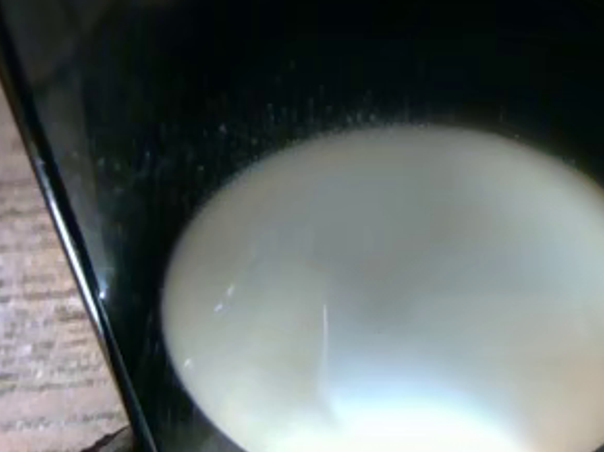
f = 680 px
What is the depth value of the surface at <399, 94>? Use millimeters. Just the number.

60

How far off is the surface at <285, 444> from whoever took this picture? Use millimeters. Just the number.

82

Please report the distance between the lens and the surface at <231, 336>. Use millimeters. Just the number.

75

